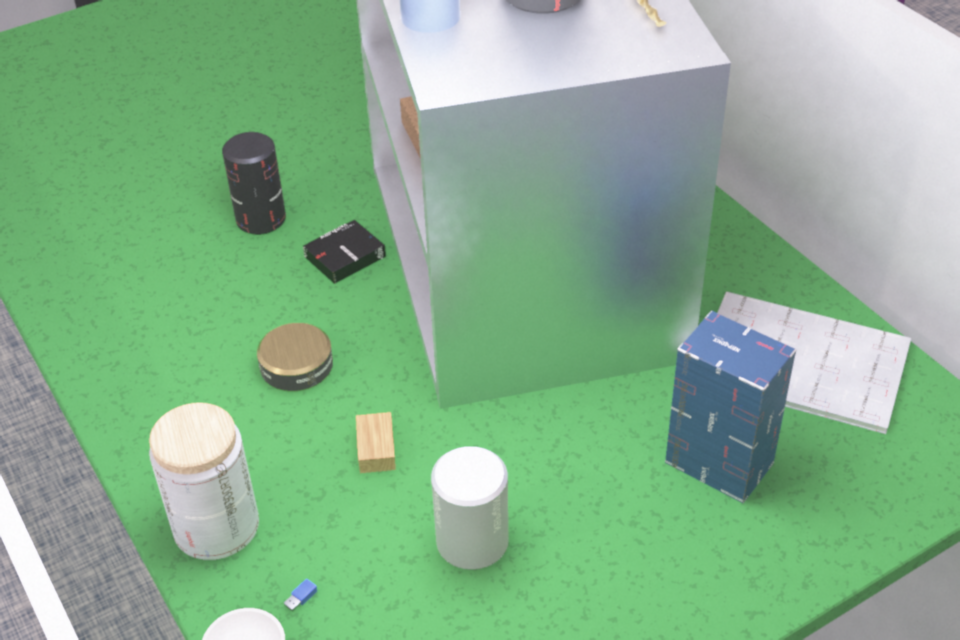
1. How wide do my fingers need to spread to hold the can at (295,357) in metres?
0.08 meters.
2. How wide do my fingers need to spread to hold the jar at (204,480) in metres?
0.09 meters.
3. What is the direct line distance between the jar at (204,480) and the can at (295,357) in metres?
0.28 meters.
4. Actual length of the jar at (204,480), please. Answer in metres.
0.16 meters.
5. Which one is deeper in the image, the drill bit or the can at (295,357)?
The can.
